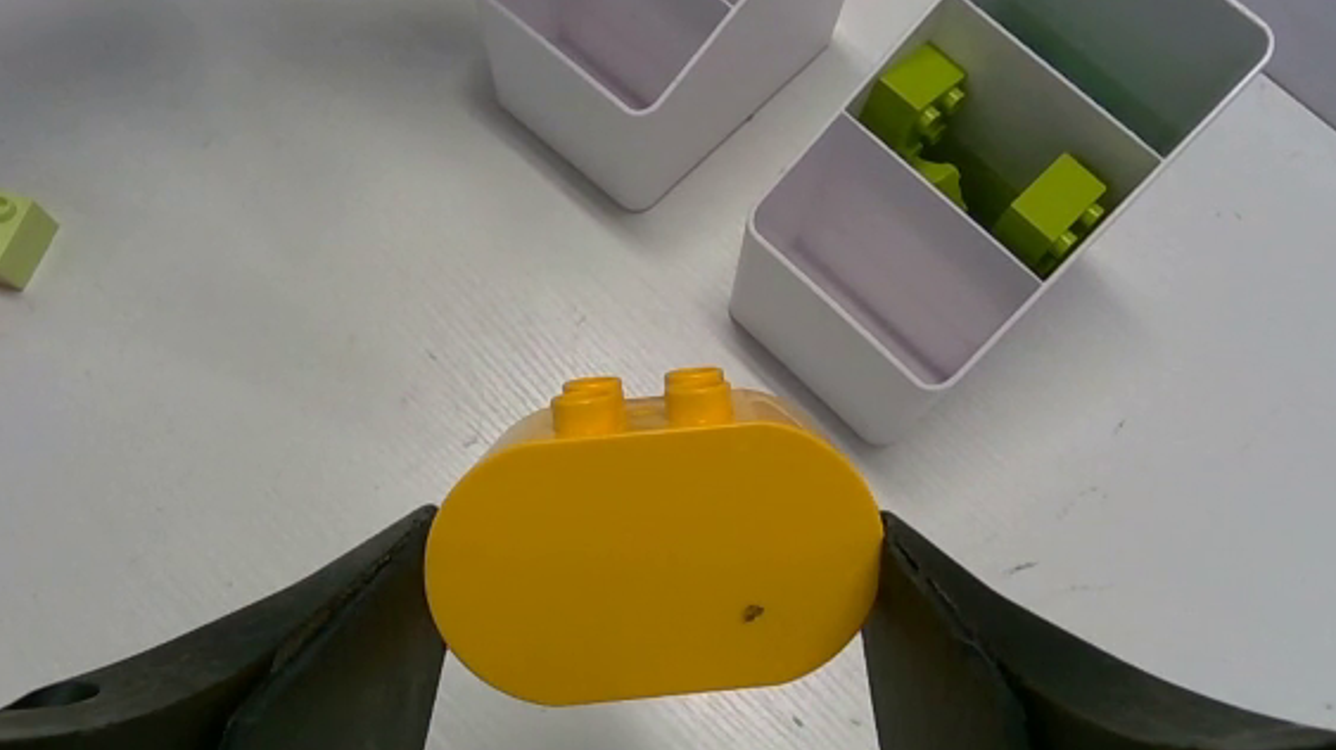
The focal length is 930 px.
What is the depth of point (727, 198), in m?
0.414
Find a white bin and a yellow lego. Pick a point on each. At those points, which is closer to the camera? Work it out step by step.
White bin: at (1095, 46), depth ≈ 34.3 cm
Yellow lego: at (668, 544), depth ≈ 12.6 cm
Depths: 12.6 < 34.3
Closer to the camera: yellow lego
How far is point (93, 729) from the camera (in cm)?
6.2
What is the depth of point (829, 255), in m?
0.390
